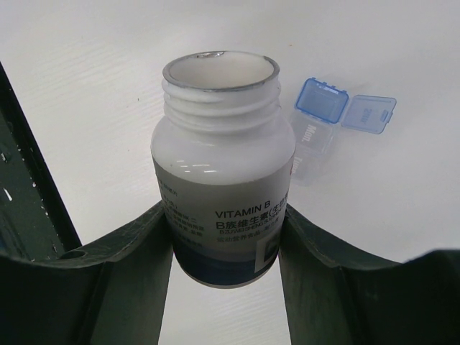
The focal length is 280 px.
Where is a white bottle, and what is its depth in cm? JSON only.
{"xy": [224, 140], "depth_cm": 7.6}
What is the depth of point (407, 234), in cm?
26.1
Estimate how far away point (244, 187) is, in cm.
8.2
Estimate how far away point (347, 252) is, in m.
0.079
